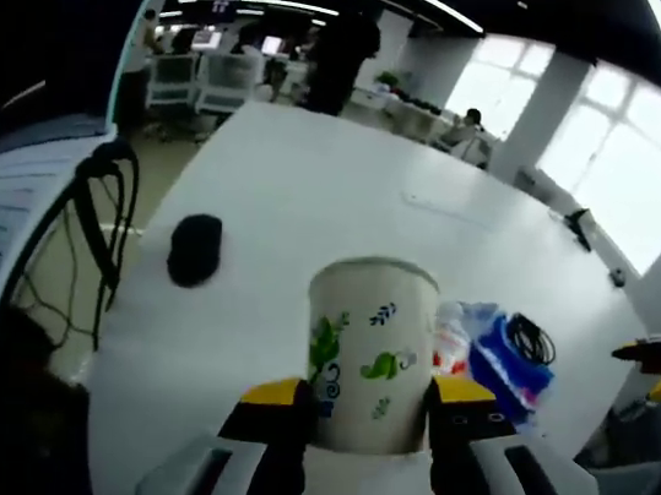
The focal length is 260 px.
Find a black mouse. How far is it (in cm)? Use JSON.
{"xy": [194, 257], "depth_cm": 22.7}
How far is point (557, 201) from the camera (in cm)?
217.6
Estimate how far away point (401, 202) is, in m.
0.53
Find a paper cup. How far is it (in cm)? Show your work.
Pixel: (374, 304)
Endpoints: (309, 354), (431, 356)
Size in pixels = √((431 - 309)² + (356 - 354)²) = 122 px
Physical size ≈ 5.1 cm
Depth = focal length × physical size / size in pixels = 260 × 5.1 / 122 = 10.9 cm
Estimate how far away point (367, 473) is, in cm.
16.7
